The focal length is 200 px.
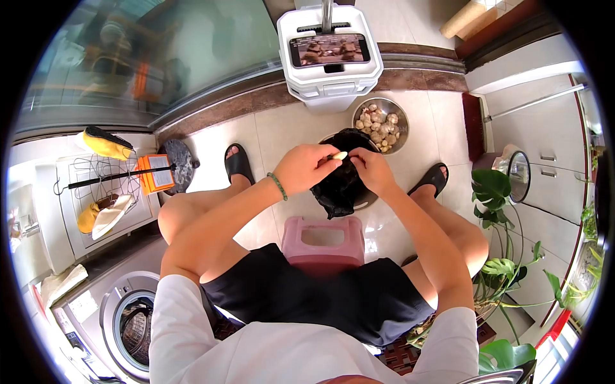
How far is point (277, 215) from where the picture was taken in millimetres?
871

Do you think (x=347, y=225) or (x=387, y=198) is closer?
(x=387, y=198)

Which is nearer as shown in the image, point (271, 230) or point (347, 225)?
point (347, 225)

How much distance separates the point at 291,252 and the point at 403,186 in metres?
0.511

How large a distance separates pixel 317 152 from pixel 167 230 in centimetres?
33.5

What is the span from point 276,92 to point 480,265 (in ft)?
3.020

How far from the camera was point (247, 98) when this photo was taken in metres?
0.754

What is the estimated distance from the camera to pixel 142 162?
2.149 feet

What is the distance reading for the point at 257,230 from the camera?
89.7 centimetres

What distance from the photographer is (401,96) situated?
70.8 centimetres

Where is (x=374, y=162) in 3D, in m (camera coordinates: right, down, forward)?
(0.142, -0.080, 0.409)

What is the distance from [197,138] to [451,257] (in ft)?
3.481

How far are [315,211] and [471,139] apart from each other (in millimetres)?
866

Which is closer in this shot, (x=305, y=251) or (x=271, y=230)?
(x=305, y=251)

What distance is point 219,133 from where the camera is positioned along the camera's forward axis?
0.814 m

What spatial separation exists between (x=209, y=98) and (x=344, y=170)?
696 millimetres

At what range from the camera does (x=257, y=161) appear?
0.832 metres

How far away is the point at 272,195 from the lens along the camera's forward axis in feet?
1.062

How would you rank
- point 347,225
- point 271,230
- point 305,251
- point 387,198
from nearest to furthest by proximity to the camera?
point 387,198
point 305,251
point 347,225
point 271,230

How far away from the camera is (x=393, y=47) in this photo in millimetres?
653

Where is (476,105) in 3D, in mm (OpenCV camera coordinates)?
(806, -456, 609)

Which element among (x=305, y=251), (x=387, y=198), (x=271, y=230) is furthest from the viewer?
(x=271, y=230)

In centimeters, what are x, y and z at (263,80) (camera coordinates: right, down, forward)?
(-19.8, -51.8, 72.5)
